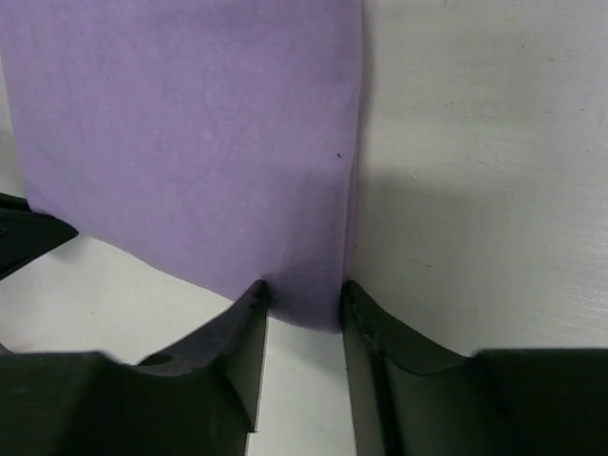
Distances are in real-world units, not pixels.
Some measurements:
Q: distance between the spot at pixel (127,203) and the spot at pixel (332,104)? Roughly is fine.
Answer: 13 centimetres.
How far is the spot at pixel (361,188) from the spot at pixel (318,142)? Roughly is fine.
Answer: 2 centimetres.
From this vantage point, how far off is the spot at pixel (512,228)? Roughly is fine.
Answer: 11 centimetres.
dist the spot at pixel (512,228) to the spot at pixel (118,62)? Roughly is fine.
Answer: 17 centimetres.
Who is nearer to the camera, the spot at pixel (127,203) or the spot at pixel (318,142)?
Answer: The spot at pixel (318,142).
